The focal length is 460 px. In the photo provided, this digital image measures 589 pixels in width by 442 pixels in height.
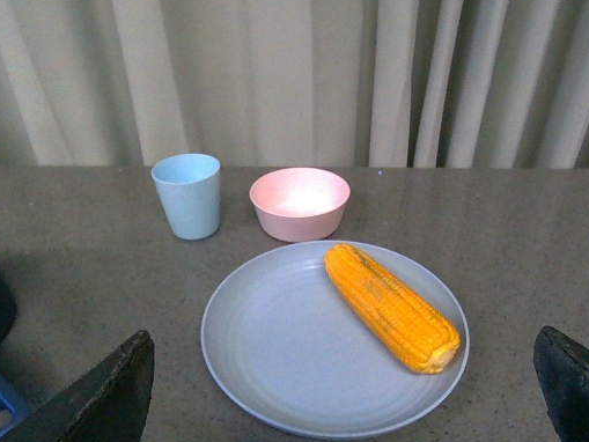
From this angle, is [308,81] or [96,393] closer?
[96,393]

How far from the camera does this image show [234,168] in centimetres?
72.5

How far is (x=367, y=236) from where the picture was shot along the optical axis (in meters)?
0.55

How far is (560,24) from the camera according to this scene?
0.61 metres

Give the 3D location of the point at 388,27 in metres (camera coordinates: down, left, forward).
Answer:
(-0.249, -0.121, 0.597)

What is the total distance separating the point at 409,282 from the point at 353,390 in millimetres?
126

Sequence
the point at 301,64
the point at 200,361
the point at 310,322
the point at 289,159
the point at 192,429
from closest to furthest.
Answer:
1. the point at 192,429
2. the point at 200,361
3. the point at 310,322
4. the point at 301,64
5. the point at 289,159

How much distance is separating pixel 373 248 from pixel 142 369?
400 mm

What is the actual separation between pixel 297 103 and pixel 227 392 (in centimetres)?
43.8

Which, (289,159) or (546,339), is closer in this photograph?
(546,339)

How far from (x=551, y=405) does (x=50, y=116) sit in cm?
76.0

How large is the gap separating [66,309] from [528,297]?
1.508 ft

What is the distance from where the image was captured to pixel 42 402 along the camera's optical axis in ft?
1.18

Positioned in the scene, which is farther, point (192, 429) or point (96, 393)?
point (192, 429)

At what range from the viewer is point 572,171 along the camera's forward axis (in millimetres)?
702

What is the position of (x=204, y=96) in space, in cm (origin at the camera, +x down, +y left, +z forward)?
(-18.2, 13.2, 68.4)

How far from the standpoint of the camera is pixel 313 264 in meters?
0.48

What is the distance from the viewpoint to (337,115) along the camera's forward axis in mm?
682

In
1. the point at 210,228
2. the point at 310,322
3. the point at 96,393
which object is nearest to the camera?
the point at 96,393

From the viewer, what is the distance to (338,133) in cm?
70.1

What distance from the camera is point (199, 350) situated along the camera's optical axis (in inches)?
15.88

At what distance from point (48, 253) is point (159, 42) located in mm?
301

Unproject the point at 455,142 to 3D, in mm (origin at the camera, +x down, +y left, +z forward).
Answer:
(-116, -240, 685)
